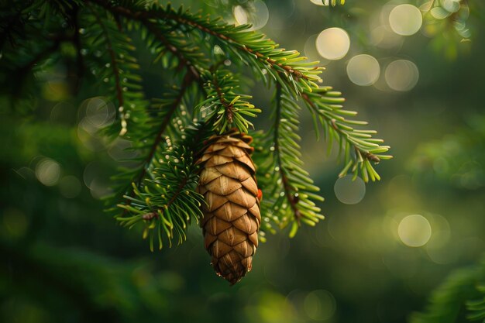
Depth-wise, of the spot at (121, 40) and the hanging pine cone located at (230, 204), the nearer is the hanging pine cone located at (230, 204).
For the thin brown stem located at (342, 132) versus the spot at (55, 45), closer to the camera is the thin brown stem located at (342, 132).
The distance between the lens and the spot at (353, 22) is 57.4 cm.
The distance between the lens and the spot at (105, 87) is 48.1 cm.
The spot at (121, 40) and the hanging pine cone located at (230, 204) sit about 17.3 cm from each other.
